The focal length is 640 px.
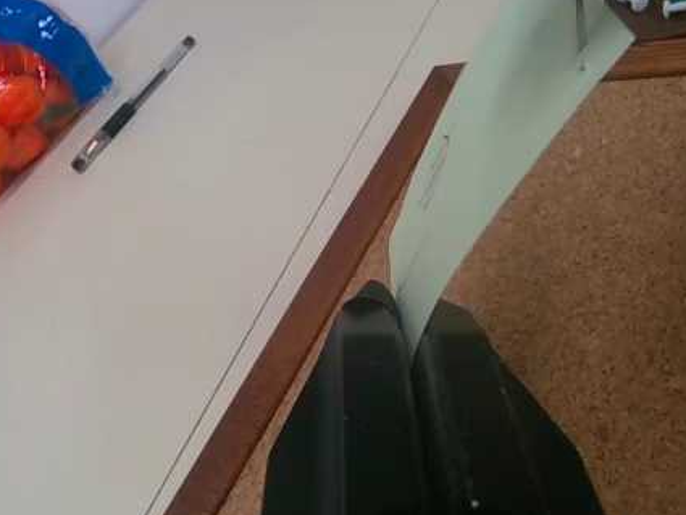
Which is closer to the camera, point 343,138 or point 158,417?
point 158,417

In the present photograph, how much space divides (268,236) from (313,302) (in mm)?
68

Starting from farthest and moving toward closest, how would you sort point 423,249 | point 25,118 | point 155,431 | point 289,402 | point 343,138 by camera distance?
point 25,118, point 343,138, point 155,431, point 289,402, point 423,249

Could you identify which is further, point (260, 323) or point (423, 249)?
point (260, 323)

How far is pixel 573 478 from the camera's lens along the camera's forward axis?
6.3 centimetres

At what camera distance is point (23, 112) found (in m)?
0.466

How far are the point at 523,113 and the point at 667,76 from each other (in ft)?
0.559

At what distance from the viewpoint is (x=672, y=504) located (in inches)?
5.19

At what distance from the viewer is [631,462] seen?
0.141 m

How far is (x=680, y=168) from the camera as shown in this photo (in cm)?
18.7

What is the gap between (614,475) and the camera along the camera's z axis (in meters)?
0.141

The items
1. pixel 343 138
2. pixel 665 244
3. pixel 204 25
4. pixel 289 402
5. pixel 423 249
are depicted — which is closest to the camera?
pixel 423 249

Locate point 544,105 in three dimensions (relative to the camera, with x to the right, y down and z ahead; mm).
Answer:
(23, -18, 74)

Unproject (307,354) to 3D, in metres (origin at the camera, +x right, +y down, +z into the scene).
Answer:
(-0.012, 0.032, 0.210)

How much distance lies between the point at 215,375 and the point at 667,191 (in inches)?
6.48

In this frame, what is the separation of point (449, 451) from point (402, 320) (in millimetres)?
24

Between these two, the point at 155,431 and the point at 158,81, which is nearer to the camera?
the point at 155,431

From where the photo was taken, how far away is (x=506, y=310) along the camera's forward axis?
0.184 m

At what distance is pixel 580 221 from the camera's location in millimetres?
192

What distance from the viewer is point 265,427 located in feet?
0.652

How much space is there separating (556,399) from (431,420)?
0.343 feet

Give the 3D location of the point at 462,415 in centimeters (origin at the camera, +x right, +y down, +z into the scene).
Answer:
(1.2, 1.6, 6.5)
